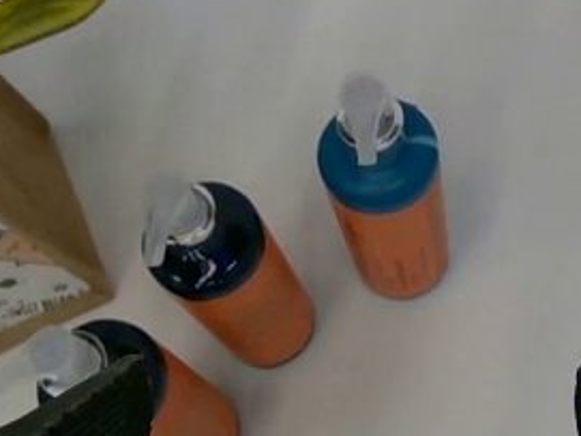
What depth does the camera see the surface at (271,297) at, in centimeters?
Around 40.9 cm
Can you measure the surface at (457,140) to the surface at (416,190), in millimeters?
Around 163 mm
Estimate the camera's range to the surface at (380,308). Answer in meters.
Around 0.488 m
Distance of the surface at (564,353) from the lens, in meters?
Around 0.454 m
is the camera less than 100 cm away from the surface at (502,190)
Yes
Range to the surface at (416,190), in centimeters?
Around 37.1 cm
